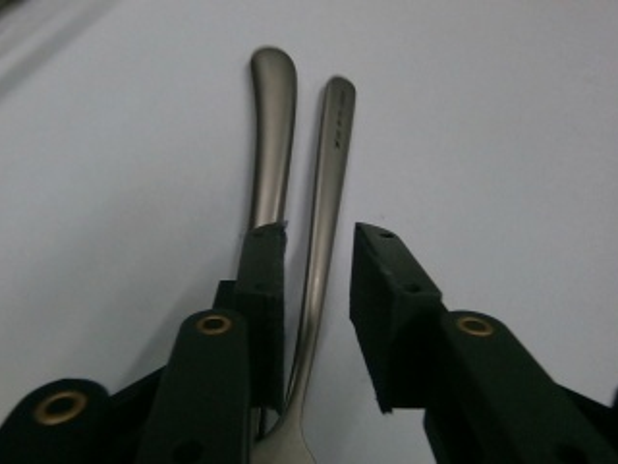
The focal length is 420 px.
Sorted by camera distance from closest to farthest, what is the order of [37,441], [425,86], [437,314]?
1. [37,441]
2. [437,314]
3. [425,86]

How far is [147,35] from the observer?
0.563ft

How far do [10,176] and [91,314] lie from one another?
5.8 centimetres

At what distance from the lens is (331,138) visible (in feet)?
0.517

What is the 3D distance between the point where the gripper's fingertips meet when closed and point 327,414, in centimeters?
4.4

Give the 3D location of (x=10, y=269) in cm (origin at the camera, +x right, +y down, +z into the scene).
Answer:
(-9.1, 1.2, 12.2)

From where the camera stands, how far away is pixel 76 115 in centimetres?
15.0

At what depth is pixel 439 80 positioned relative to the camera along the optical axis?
18.5cm

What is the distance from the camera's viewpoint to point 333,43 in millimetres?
185

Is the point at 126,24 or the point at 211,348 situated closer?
the point at 211,348

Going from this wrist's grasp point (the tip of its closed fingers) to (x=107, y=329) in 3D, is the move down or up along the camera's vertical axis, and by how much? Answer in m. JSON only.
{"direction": "down", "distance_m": 0.021}

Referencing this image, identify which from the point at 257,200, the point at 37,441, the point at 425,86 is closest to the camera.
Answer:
the point at 37,441

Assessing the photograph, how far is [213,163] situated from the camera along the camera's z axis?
0.149 m

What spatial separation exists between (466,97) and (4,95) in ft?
0.604

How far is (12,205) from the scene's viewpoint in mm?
131

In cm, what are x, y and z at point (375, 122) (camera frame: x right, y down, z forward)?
(2.6, -4.4, 16.9)

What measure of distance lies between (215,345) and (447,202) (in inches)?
4.63

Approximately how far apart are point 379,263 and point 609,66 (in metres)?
0.195

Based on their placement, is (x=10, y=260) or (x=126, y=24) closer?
(x=10, y=260)

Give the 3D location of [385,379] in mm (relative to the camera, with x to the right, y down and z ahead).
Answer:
(14, 27, 78)

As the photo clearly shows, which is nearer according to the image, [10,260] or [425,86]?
[10,260]

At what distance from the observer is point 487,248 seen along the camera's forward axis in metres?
0.152

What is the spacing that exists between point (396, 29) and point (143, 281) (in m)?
0.158

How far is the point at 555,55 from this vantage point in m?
0.204

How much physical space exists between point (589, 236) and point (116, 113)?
7.18 inches

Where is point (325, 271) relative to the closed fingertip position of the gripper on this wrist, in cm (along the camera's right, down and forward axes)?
(0.3, 0.5, 2.3)

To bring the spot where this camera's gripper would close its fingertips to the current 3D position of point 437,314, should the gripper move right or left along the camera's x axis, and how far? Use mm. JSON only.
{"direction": "right", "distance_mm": 20}
